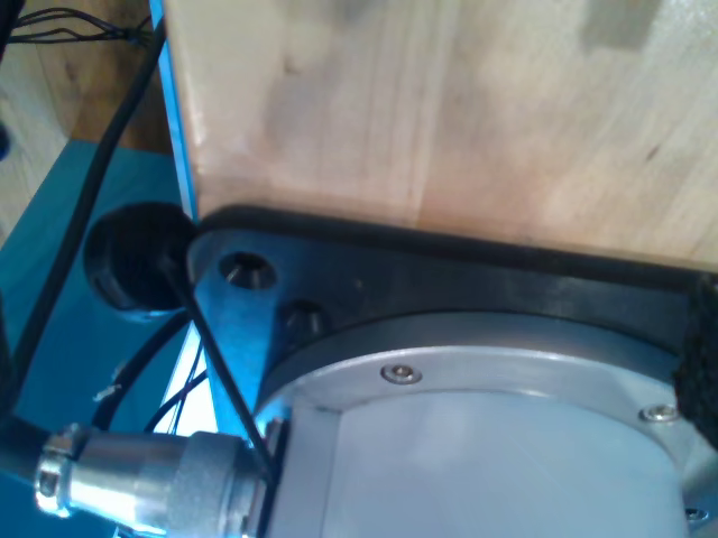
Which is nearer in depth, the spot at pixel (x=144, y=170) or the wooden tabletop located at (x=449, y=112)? The wooden tabletop located at (x=449, y=112) is in front.
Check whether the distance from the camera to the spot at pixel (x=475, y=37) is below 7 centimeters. no
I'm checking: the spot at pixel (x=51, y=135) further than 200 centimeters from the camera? no
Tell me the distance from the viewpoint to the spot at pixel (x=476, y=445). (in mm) Its depth is about 130 millimeters.
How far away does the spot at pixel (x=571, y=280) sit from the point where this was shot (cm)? I'd say 12.3 centimeters.
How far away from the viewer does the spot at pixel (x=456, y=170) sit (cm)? It's about 11.4 centimeters away.
